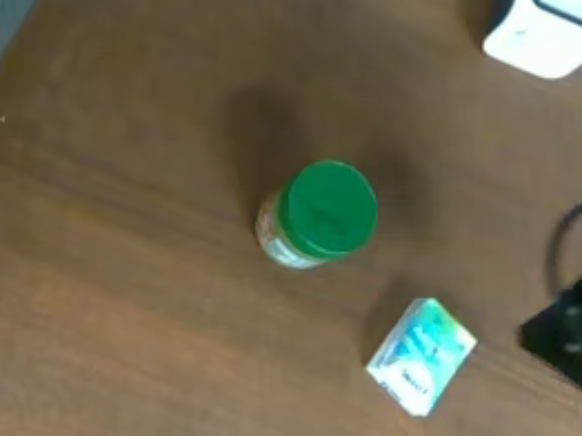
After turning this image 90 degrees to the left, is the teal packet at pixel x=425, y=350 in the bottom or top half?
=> Top.
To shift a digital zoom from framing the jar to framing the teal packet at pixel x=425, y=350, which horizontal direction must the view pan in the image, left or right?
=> Right.
